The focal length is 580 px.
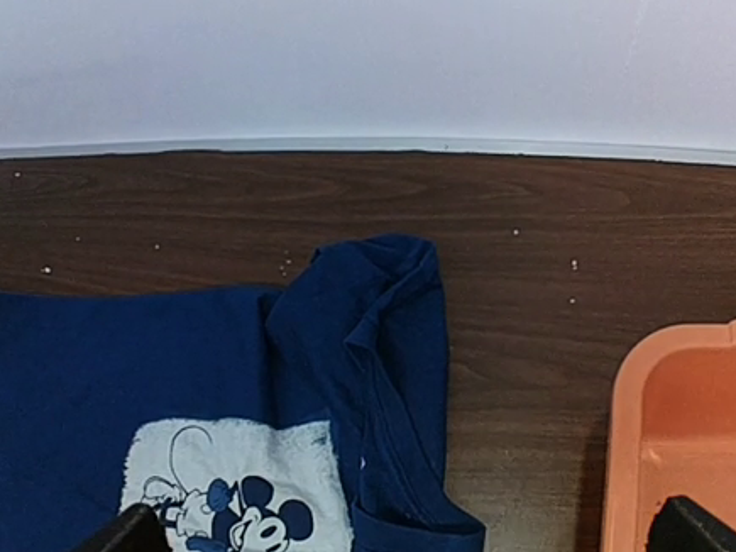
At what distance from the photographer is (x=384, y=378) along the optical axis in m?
0.387

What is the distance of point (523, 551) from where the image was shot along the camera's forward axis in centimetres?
33.4

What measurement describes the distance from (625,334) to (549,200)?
0.148 meters

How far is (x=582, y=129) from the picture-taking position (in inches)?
20.99

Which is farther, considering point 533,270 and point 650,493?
point 533,270

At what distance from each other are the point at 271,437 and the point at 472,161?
31.7 centimetres

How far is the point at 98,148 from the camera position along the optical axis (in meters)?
0.662

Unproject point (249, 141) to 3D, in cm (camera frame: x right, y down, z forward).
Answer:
(-13.2, -14.7, 61.5)

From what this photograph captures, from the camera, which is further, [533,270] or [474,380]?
[533,270]

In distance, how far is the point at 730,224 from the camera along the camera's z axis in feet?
1.470

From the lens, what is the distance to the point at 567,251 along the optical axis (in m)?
0.463

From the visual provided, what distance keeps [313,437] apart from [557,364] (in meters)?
0.185

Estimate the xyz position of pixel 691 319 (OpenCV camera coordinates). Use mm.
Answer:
(255, 38, 405)

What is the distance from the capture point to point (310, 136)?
0.605m

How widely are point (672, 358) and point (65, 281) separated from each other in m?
0.542

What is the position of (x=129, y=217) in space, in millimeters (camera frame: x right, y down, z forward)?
(-255, -59, 576)

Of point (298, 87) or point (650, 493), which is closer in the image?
point (650, 493)

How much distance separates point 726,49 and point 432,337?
1.223 feet

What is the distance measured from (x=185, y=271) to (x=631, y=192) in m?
0.420

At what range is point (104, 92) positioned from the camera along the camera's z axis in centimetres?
61.3

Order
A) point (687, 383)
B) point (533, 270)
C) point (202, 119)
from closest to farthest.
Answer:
point (687, 383)
point (533, 270)
point (202, 119)

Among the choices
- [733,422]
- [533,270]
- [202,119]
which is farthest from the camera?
[202,119]

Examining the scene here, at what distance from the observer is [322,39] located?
1.674 ft
